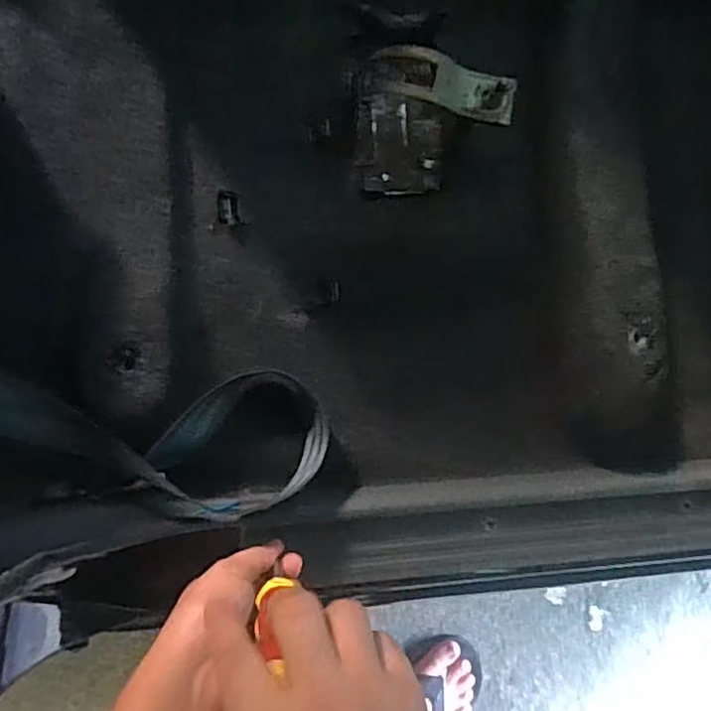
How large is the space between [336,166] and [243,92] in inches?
3.94

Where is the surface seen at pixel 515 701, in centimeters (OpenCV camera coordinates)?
(25.8, 55.7, 103.9)

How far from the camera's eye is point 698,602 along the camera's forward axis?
1.082 m

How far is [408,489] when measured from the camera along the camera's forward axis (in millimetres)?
553

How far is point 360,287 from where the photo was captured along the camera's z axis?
0.584 metres

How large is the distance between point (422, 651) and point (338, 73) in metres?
0.862

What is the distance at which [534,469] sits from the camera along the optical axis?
1.816ft

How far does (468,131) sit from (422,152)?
48 millimetres

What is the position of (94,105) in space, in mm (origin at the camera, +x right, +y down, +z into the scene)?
(-217, -208, 536)

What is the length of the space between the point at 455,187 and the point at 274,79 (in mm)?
183

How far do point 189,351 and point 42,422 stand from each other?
0.126 metres

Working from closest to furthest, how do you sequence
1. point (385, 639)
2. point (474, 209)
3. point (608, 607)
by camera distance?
point (385, 639), point (474, 209), point (608, 607)

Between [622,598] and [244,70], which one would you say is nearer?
[244,70]

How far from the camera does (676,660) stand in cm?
107.2

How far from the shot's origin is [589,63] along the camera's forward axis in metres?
0.527

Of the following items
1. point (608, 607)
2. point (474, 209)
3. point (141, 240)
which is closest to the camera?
point (141, 240)

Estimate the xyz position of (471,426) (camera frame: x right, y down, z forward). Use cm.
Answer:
(10.0, 6.2, 56.0)

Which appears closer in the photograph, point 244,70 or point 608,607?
point 244,70

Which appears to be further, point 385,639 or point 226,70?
point 226,70

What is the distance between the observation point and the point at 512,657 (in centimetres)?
103.9

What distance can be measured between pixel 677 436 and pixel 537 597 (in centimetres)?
55.1

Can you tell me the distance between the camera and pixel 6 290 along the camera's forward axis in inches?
22.74

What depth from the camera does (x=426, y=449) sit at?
0.561m
